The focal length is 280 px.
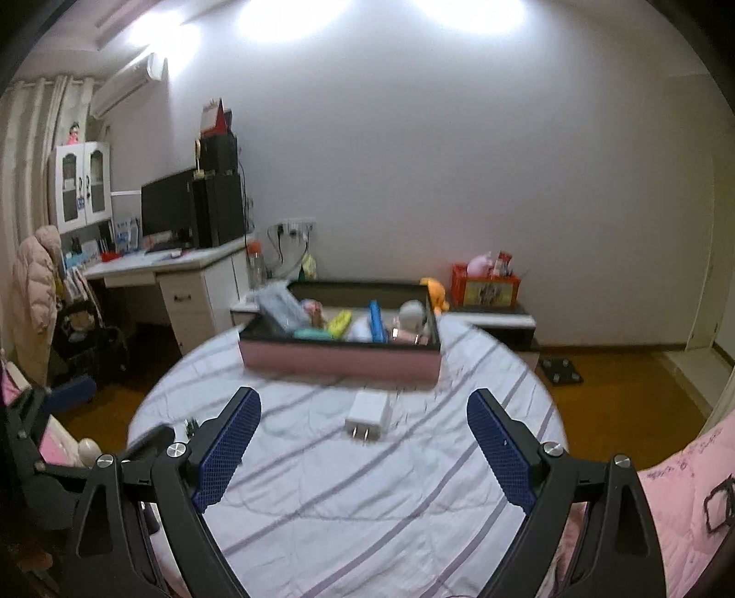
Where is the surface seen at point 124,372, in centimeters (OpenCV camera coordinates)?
(-163.4, 39.3, 141.6)

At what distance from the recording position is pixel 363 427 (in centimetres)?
28.1

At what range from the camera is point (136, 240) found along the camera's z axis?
5.115ft

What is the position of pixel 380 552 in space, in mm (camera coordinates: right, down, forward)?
(14, 180, 159)

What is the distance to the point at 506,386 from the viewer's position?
33.2cm

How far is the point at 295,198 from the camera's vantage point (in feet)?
4.595

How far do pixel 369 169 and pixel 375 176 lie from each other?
0.050 meters

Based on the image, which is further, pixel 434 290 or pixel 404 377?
pixel 434 290

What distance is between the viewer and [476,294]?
128.3cm

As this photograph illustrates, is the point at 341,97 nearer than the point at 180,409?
No

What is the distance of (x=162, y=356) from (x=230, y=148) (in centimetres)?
143.8

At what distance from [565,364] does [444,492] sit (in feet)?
5.682

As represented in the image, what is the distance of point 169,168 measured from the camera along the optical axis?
4.506ft

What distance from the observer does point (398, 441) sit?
27.1cm

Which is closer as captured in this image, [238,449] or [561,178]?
[238,449]

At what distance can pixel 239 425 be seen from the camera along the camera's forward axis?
8.9 centimetres

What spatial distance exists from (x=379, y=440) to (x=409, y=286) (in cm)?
34.0
